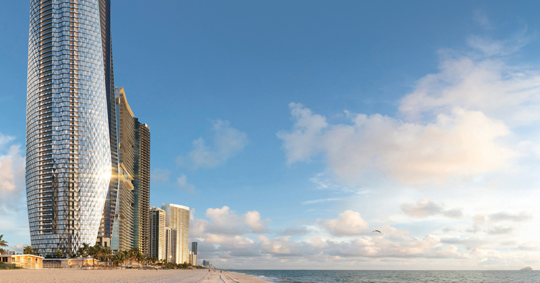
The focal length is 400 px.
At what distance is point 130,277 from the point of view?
75.0 metres

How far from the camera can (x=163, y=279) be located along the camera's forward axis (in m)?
70.5

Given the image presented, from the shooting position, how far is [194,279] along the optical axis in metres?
73.8

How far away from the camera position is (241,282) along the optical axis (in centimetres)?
7041

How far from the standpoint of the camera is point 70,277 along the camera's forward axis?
6483cm
